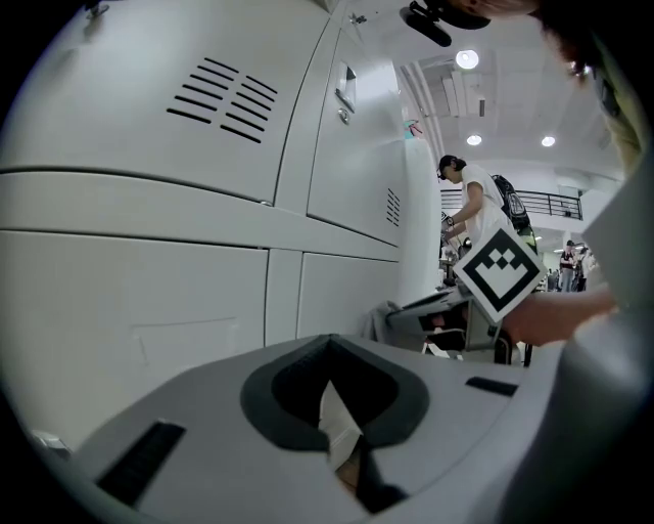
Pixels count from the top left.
<question>Along the viewing direction, how far away is the point at (392, 219)?</question>
<answer>approximately 27.2 centimetres</answer>
<question>Along the viewing direction, how far away is the point at (355, 241)?</question>
<answer>approximately 18.1 centimetres</answer>
<question>Along the viewing direction, how far away is the point at (417, 366)?</question>
<answer>approximately 6.0 centimetres</answer>
<question>Along the viewing direction, how far away is the point at (185, 267)?</question>
<answer>approximately 6.5 centimetres</answer>
<question>Along the viewing direction, how far away is the point at (383, 149)?</question>
<answer>approximately 22.8 centimetres</answer>
<question>Along the viewing direction, how far away is the point at (278, 247)?</question>
<answer>approximately 10.8 centimetres</answer>
<question>Checking: how far is the point at (185, 267) from the point at (278, 247)?</question>
<answer>approximately 6.0 centimetres</answer>
